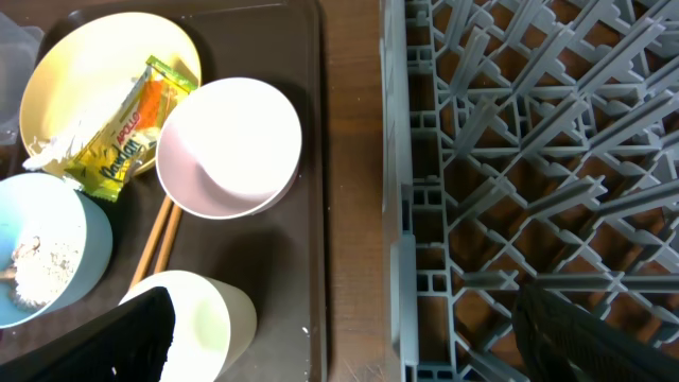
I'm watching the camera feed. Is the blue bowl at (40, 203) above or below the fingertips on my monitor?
above
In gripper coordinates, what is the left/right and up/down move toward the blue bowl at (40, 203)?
left 25.8 centimetres, down 6.3 centimetres
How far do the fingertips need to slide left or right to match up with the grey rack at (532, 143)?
right 14.7 centimetres
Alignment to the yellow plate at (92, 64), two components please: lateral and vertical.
left 25.7 centimetres, up 4.2 centimetres
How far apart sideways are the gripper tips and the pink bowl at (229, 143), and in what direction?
left 9.7 centimetres
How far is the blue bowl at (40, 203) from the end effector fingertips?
about 32.7 centimetres
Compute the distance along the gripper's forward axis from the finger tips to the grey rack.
about 18.0 centimetres
